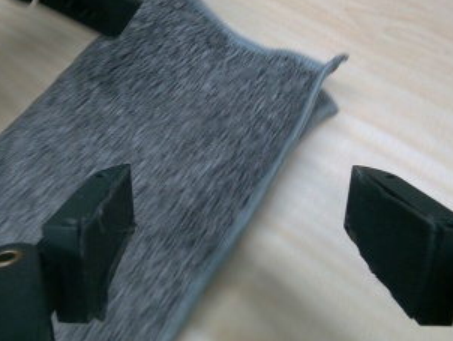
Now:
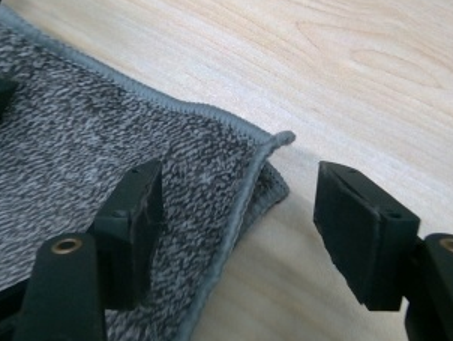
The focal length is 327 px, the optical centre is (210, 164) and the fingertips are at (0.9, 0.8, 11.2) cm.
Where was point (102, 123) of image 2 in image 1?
[212, 57]
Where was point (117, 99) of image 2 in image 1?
[222, 45]
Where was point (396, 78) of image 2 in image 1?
[417, 47]
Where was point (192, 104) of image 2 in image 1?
[274, 50]
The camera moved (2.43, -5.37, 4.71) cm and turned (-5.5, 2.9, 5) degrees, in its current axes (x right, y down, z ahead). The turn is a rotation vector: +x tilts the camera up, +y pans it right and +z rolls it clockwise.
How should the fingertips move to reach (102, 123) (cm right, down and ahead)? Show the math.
Same point in image 1: (212, 57)
Lens distortion: small
With the camera's turn undone = (212, 57) rotated by (5.5, -2.9, -5) degrees = (184, 22)
Parallax in y = 22 - 123 = -101 px
Pixels from centre = 22 - 164 = -142 px
Depth = (focal length × move down - pixels from centre × move ahead) / parallax = (327 × (-5.37) - (-142) × 4.71) / (-101) = (-1755.99 - (-668.82)) / (-101) = -1087.17 / (-101) = 10.8 cm
Right of the camera = (x - centre x) × depth / focal length = (102 - 210) × 10.8 / 327 = -3.6 cm
Down from the camera = (y - centre y) × depth / focal length = (123 - 164) × 10.8 / 327 = -1.4 cm
Offset = (right, down, depth) - fingertips = (-3.6, -1.4, 10.8) - (0.9, 0.8, 11.2) = (-4.5, -2.2, -0.4) cm
If I closed now, would that point be between the fingertips? no
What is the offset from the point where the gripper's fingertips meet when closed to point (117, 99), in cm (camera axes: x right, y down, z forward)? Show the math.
Same point in image 1: (222, 45)
Lens distortion: small
With the camera's turn undone = (222, 45) rotated by (5.5, -2.9, -5) degrees = (193, 8)
Parallax in y = 8 - 99 = -91 px
Pixels from centre = 8 - 164 = -156 px
Depth = (focal length × move down - pixels from centre × move ahead) / parallax = (327 × (-5.37) - (-156) × 4.71) / (-91) = (-1755.99 - (-734.76)) / (-91) = -1021.23 / (-91) = 11.2 cm
Right of the camera = (x - centre x) × depth / focal length = (117 - 210) × 11.2 / 327 = -3.2 cm
Down from the camera = (y - centre y) × depth / focal length = (99 - 164) × 11.2 / 327 = -2.2 cm
Offset = (right, down, depth) - fingertips = (-3.2, -2.2, 11.2) - (0.9, 0.8, 11.2) = (-4.1, -3.0, 0.0) cm
If I closed now, would that point be between the fingertips? no
